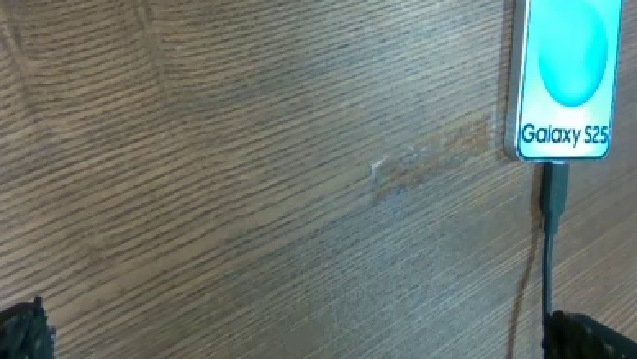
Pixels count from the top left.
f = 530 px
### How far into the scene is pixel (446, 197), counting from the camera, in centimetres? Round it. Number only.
22

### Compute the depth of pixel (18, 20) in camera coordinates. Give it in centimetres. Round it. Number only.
14

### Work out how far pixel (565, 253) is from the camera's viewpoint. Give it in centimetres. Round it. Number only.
27

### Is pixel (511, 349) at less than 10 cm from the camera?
no

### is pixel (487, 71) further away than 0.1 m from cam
yes

